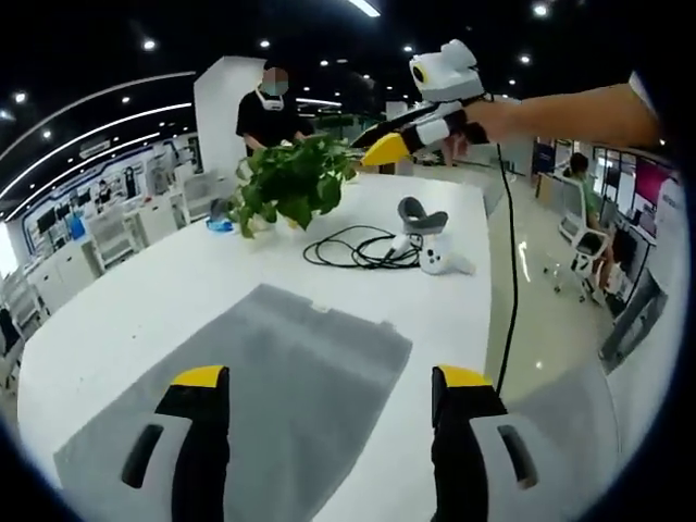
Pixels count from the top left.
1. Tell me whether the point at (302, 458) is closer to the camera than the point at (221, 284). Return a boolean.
True
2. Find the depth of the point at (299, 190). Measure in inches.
22 in
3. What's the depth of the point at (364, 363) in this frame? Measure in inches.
12 in
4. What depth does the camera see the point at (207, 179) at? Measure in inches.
88 in
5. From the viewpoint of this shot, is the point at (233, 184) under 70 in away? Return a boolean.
False
